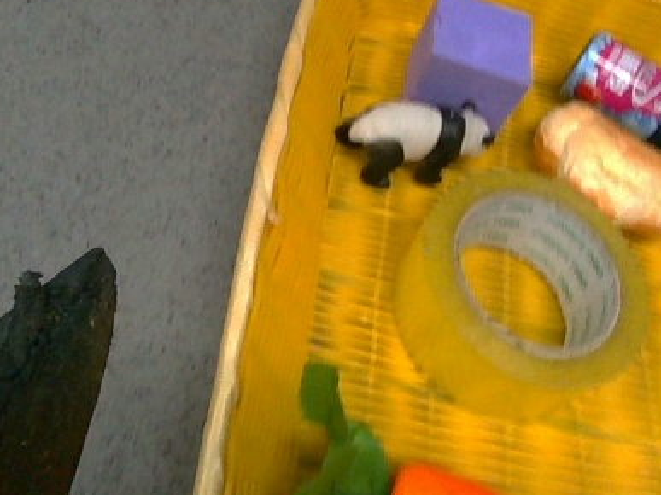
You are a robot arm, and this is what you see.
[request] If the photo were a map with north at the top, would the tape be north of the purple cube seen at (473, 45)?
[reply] No
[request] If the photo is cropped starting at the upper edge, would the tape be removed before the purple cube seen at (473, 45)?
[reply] No
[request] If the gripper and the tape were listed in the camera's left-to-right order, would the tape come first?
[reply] No
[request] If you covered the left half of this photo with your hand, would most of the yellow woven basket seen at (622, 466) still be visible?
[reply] Yes
